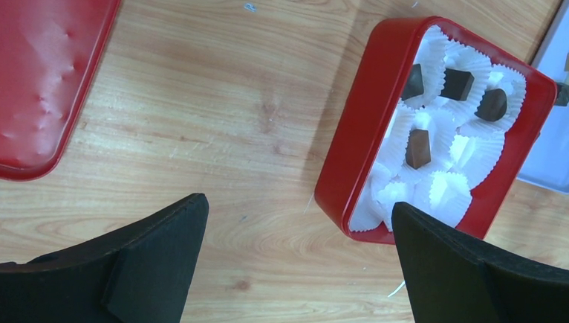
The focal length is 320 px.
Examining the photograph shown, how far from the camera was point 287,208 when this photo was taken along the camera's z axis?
300 mm

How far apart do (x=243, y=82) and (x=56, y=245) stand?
0.184 meters

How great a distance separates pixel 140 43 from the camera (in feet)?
0.708

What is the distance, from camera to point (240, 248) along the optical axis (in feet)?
0.978

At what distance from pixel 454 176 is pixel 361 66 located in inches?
6.19

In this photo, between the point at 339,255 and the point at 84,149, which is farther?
the point at 339,255

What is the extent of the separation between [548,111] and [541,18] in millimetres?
113

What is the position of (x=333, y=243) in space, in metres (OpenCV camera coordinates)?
(0.052, 0.087, 0.336)

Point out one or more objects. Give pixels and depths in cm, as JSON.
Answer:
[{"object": "box", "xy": [350, 153], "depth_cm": 26.0}]

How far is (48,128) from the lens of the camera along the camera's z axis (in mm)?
214

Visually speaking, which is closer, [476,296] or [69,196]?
[476,296]

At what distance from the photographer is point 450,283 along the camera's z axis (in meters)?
0.088

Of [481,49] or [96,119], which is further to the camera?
[481,49]

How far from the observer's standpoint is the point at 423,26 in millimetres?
217

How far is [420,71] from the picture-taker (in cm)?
27.2

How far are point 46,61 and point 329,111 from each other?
0.662ft

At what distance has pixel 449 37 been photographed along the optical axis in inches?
10.17

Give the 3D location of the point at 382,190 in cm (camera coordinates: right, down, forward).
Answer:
(9.2, 2.8, 29.7)
